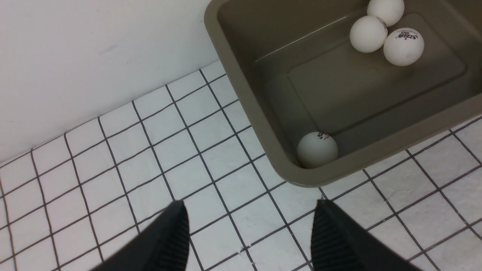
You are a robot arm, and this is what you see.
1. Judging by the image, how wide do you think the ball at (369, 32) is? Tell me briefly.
40 mm wide.
